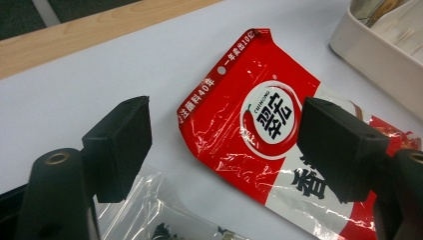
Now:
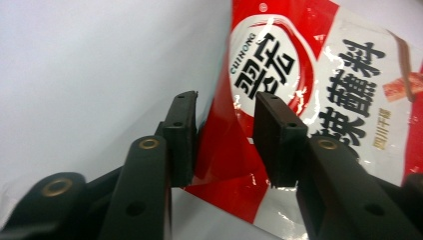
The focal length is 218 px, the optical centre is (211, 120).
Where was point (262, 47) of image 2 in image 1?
[272, 101]
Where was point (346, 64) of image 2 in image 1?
hidden
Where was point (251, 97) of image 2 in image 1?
[266, 129]
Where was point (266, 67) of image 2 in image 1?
[274, 113]
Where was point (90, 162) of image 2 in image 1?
[168, 153]
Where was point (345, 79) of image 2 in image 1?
hidden
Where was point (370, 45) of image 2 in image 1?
[339, 107]
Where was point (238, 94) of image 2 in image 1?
[258, 125]
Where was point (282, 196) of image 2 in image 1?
[283, 188]
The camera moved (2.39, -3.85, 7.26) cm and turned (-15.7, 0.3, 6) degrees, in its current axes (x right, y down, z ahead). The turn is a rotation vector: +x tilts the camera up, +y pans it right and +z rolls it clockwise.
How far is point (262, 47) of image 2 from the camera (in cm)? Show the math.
Match in image 1: (272, 101)
Lens distortion: small
Without the rotation = (272, 101) rotated by (15.7, -0.3, -6) degrees = (269, 31)
Disparity in y = 31 - 47 = -16 px
Pixels from centre = 31 - 120 = -89 px
Depth = (focal length * move down - pixels from centre * move ahead) / disparity = (218 * (-3.85) - (-89) * 7.26) / (-16) = (-839.3 - (-646.14)) / (-16) = -193.16 / (-16) = 12.1 cm
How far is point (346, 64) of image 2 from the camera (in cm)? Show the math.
Match in image 1: hidden, so can't triangulate
Depth ≈ 13.4 cm
